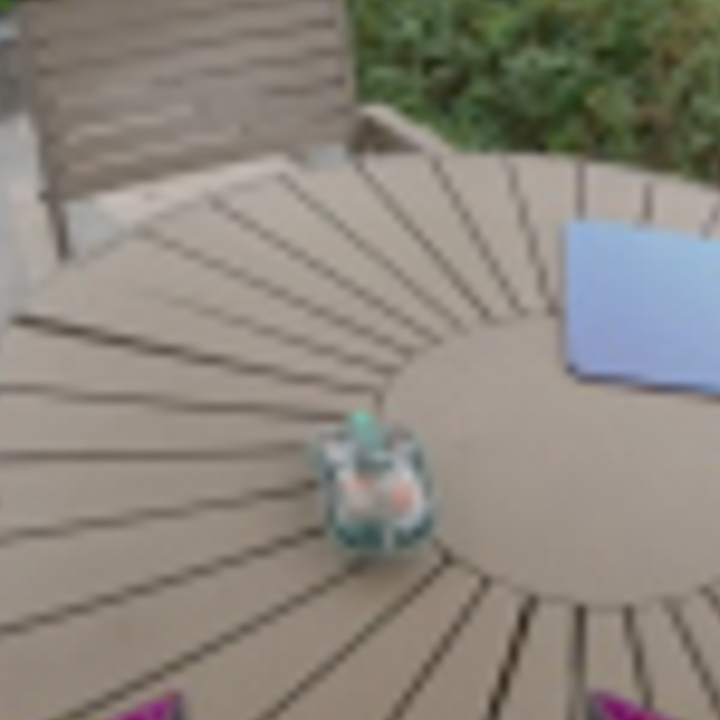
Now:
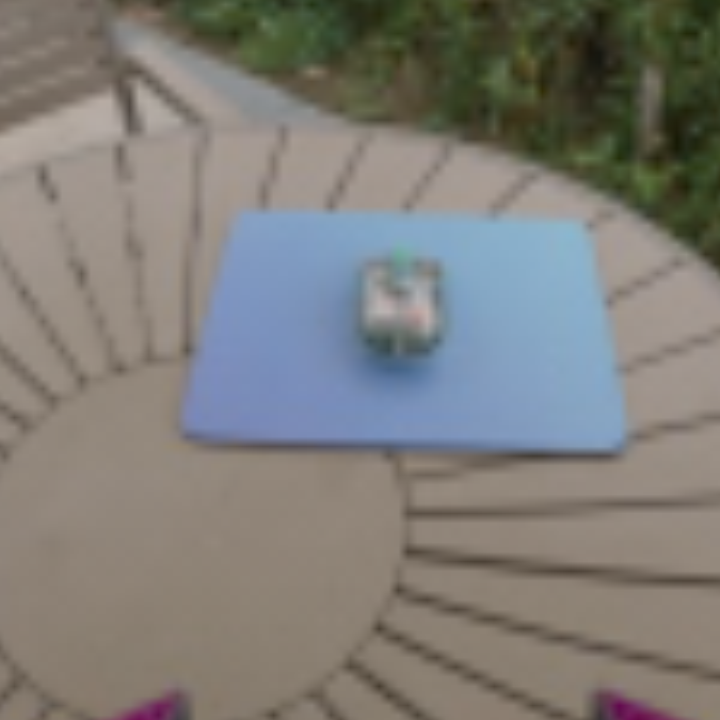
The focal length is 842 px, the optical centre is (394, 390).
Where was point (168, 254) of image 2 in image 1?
[507, 241]
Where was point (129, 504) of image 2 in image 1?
[529, 419]
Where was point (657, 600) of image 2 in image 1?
out of view
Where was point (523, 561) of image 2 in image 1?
out of view
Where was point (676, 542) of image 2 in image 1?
out of view
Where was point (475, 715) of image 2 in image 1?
out of view
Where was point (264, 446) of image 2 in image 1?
[642, 387]
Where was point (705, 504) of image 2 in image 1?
out of view
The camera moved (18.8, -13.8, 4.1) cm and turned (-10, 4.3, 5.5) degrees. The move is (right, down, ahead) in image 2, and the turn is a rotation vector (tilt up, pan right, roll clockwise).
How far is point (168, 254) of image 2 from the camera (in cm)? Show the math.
Match in image 1: (507, 241)
Lens distortion: too large to triangulate
Estimated depth ≈ 59.1 cm
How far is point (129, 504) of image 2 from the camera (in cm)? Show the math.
Match in image 1: (529, 419)
Lens distortion: too large to triangulate
Estimated depth ≈ 45.3 cm
